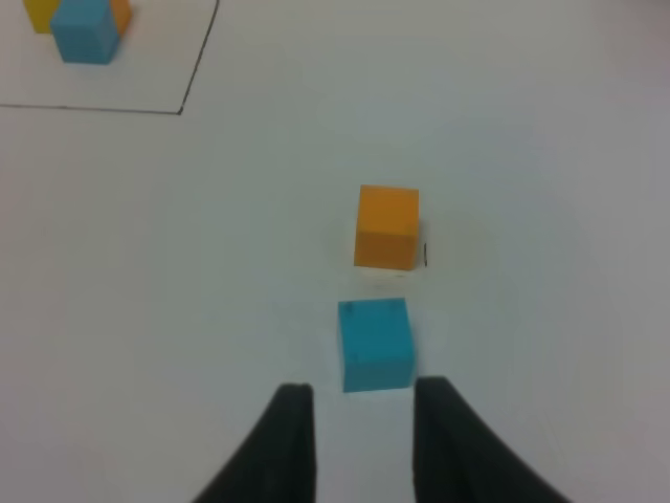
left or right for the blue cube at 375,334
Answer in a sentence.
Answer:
Relative to the gripper, the blue cube at 375,334 is on the right.
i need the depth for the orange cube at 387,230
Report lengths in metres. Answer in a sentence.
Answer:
Measured from the camera, the orange cube at 387,230 is 0.403 meters away.
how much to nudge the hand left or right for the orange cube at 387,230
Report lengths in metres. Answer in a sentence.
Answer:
The lateral move that lines the hand up with the orange cube at 387,230 is 0.038 meters right.
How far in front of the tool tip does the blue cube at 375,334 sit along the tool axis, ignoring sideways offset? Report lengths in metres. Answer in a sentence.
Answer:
The gripper's remaining advance to be level with the blue cube at 375,334 is 0.214 meters.
